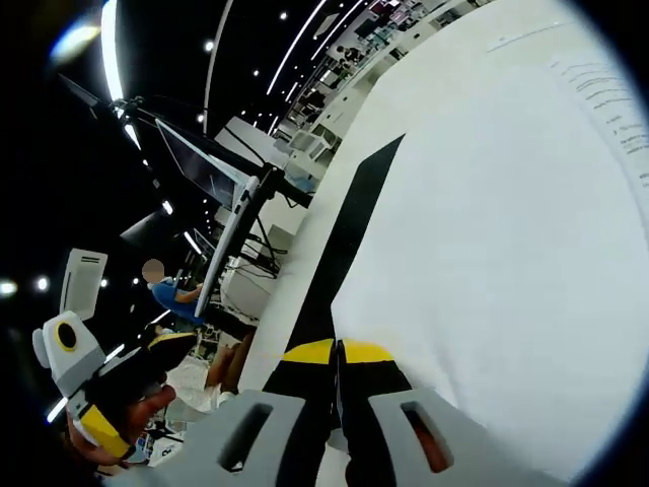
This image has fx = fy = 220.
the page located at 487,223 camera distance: 9.2cm.
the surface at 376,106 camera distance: 44.8cm.
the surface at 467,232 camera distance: 10.2cm.
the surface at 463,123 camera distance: 14.1cm.
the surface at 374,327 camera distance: 13.3cm.
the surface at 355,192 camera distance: 28.1cm.
